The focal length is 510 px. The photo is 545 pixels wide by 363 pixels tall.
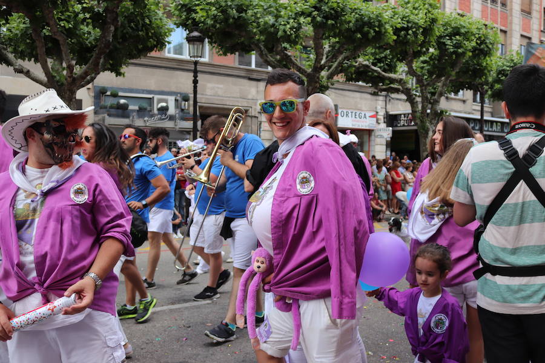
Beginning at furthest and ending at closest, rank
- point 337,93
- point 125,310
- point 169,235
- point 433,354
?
point 337,93 > point 169,235 > point 125,310 > point 433,354

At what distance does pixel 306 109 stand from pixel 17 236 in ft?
5.44

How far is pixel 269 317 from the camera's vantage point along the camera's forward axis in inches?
110

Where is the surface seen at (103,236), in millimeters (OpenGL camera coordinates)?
(-863, -283, -2580)

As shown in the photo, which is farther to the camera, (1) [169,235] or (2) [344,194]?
(1) [169,235]

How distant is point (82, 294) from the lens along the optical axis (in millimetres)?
2395

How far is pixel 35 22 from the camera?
9.86 m

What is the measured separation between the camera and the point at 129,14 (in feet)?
37.2

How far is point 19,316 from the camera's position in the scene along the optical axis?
7.84 feet

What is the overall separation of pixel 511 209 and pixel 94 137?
3.51 m

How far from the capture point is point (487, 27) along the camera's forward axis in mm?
19875

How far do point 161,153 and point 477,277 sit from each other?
19.0ft

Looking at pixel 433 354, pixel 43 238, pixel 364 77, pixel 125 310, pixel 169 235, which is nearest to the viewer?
pixel 43 238

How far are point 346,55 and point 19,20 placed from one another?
890cm

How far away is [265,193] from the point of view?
2814mm

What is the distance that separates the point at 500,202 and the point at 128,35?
1096 centimetres

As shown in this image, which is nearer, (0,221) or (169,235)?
(0,221)

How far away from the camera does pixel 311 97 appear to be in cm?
430

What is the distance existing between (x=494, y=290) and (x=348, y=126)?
79.8ft

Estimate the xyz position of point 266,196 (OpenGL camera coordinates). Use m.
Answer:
(-0.03, -0.08, -2.77)

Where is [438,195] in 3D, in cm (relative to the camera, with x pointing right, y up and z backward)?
(123, -10, -373)

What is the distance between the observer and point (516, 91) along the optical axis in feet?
8.23
